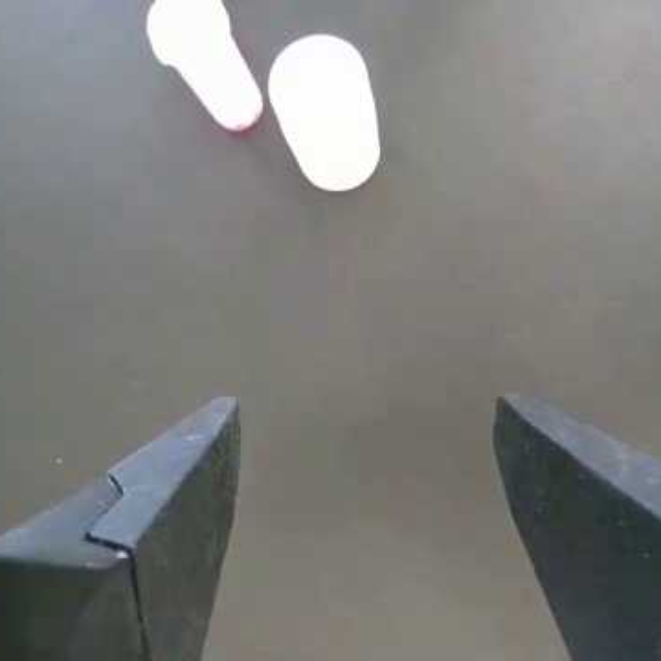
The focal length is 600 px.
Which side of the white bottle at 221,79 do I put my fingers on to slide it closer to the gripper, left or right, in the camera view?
left
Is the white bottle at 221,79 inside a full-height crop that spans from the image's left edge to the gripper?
yes
